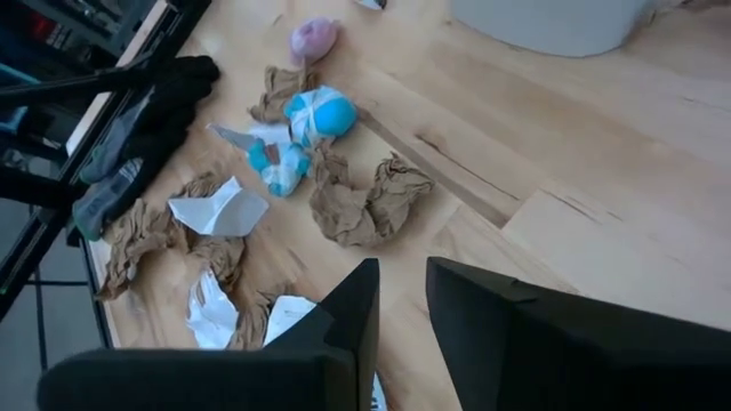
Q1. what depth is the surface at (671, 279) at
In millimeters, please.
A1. around 175 millimeters

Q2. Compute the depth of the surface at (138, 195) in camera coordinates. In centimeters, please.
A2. around 47.7 centimeters

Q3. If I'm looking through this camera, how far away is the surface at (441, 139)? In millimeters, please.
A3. around 263 millimeters

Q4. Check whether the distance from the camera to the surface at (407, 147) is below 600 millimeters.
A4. yes

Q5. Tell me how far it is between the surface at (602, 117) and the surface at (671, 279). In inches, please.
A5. around 3.7 inches

